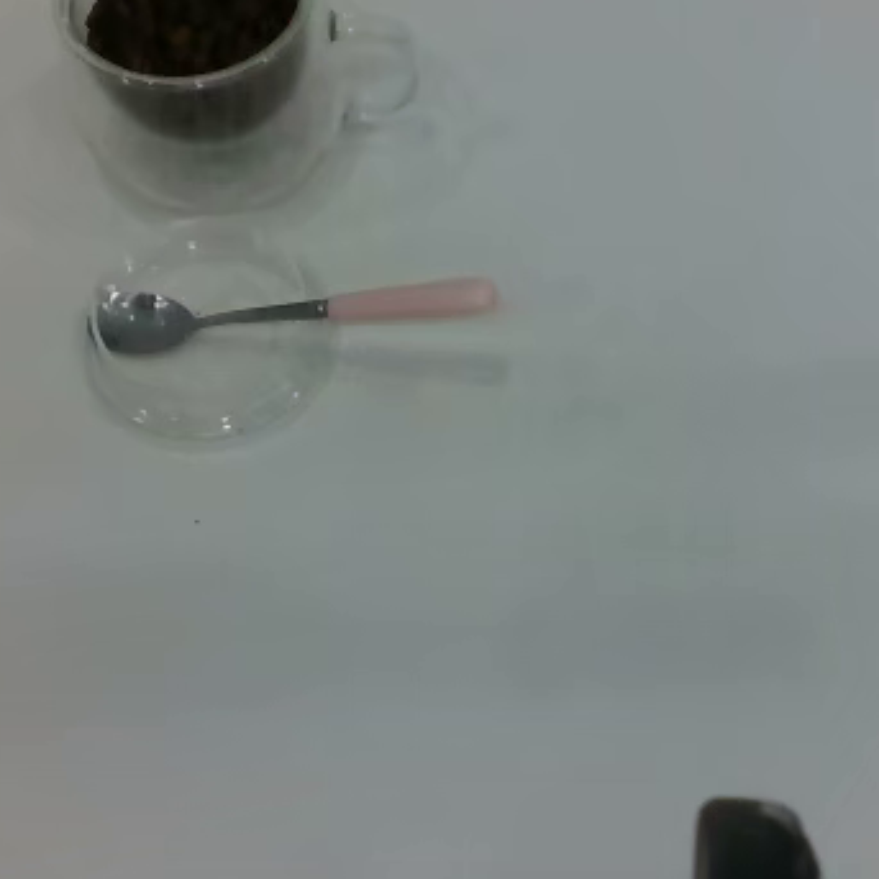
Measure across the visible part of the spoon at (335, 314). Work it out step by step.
Real size ≈ 14.0 cm
Endpoints: (96, 325), (492, 308)
Apparent size = sqrt((492 - 96)^2 + (325 - 308)^2) = 396 px
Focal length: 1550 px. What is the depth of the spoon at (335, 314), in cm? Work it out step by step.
Depth = focal length * real size / apparent size = 1550 * 14.0 / 396 = 54.8 cm
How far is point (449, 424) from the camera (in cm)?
53.4
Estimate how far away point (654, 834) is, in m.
0.47
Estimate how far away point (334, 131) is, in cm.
59.6
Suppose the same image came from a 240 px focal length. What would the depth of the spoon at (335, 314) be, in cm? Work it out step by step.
Depth = focal length * real size / apparent size = 240 * 14.0 / 396 = 8.5 cm
